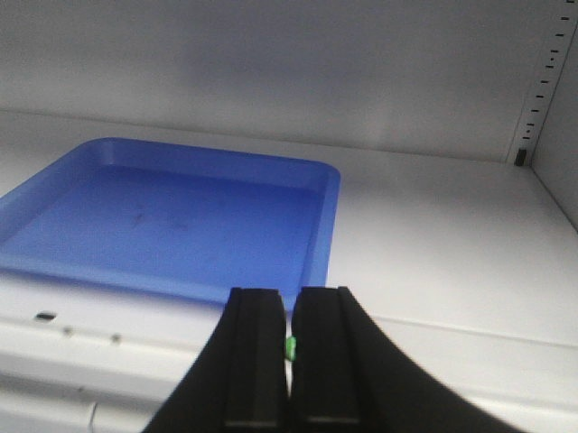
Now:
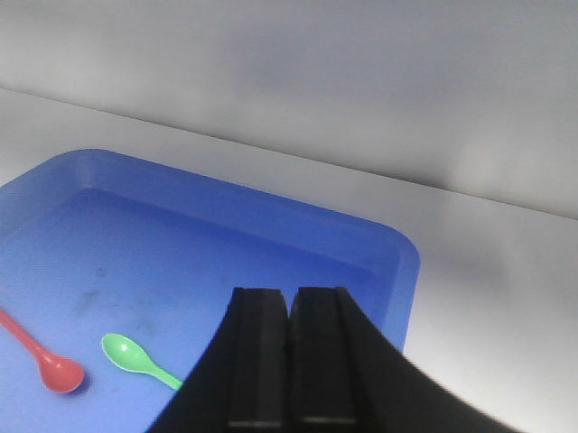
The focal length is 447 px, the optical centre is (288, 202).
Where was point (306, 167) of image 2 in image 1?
[256, 143]
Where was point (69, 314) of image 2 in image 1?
[129, 226]
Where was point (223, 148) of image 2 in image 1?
[193, 136]
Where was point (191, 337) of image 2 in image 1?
[210, 229]
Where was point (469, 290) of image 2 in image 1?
[371, 195]
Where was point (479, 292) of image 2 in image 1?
[376, 195]
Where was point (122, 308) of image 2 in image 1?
[162, 221]
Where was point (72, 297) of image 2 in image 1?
[127, 219]
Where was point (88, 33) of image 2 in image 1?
[77, 61]
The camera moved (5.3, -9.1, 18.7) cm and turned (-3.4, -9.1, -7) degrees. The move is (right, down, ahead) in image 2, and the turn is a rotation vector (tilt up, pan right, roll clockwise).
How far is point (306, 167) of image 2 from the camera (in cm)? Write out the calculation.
In image 1: (256, 143)
Lens distortion: small
Corrected for the turn = (256, 143) rotated by (3.4, 9.1, 7) degrees = (336, 116)
Disparity in y = 116 − 167 = -51 px
Pixels from centre = 116 − 202 = -86 px
Depth = (focal length × move down − pixels from centre × move ahead) / disparity = (447 × (-9.1) − (-86) × 18.7) / (-51) = (-4067.7 − (-1608.2)) / (-51) = -2459.5 / (-51) = 48.2 cm
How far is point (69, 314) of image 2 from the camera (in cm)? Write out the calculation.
In image 1: (129, 226)
Lens distortion: small
Corrected for the turn = (129, 226) rotated by (3.4, 9.1, 7) degrees = (205, 185)
Disparity in x = 205 − 69 = 136 px
Pixels from centre = 205 − 288 = -83 px
Depth = (focal length × move right − pixels from centre × move ahead) / disparity = (447 × 5.3 − (-83) × 18.7) / 136 = (2369.1 − (-1552.1)) / 136 = 3921.2 / 136 = 28.8 cm
